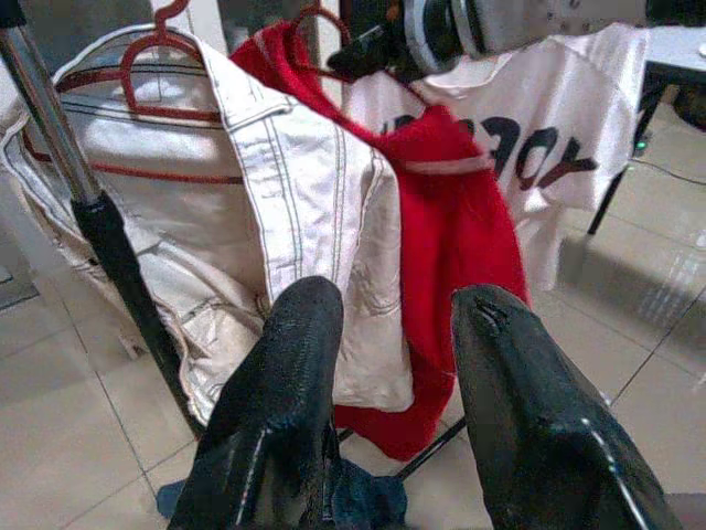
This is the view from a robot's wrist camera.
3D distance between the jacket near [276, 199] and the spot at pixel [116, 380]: 96.9 cm
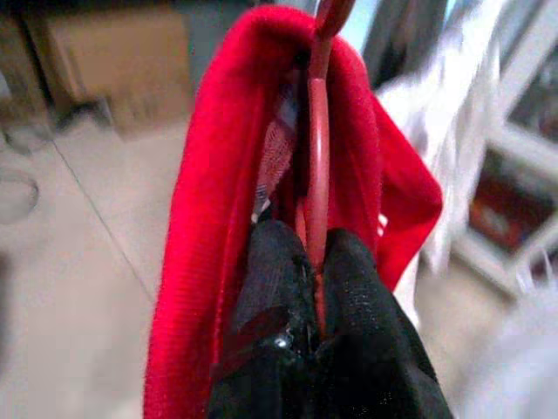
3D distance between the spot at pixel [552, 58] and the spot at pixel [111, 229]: 121.5 cm
